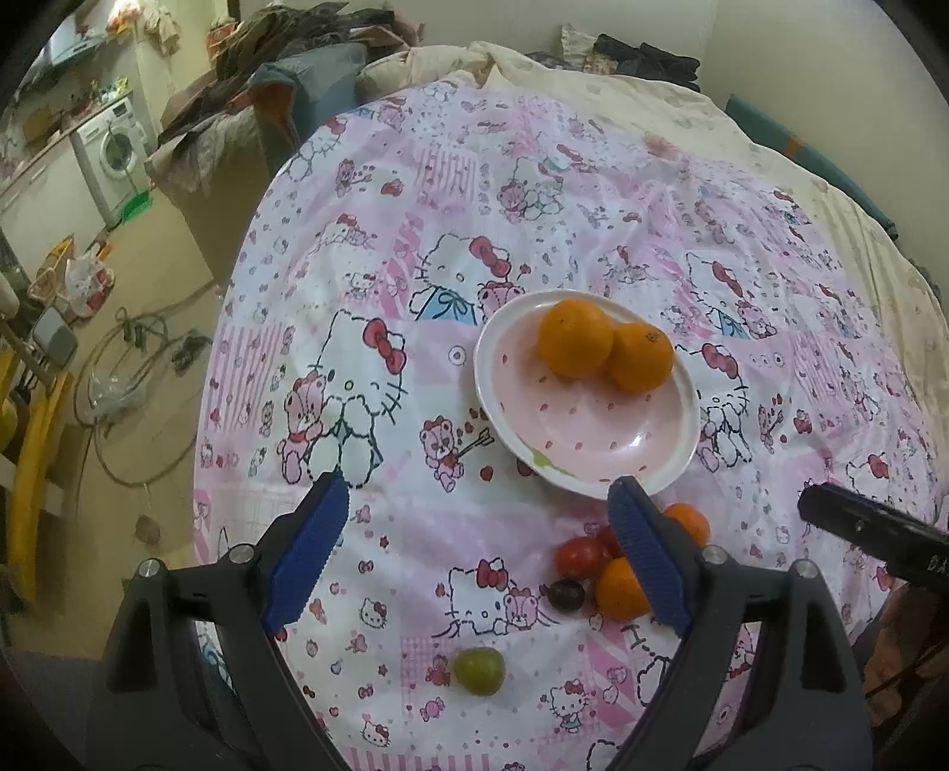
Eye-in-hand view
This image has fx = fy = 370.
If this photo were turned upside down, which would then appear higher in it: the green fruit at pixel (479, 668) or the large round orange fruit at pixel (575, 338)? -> the green fruit
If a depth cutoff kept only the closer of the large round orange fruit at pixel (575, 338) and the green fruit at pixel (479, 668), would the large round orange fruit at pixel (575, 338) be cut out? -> yes
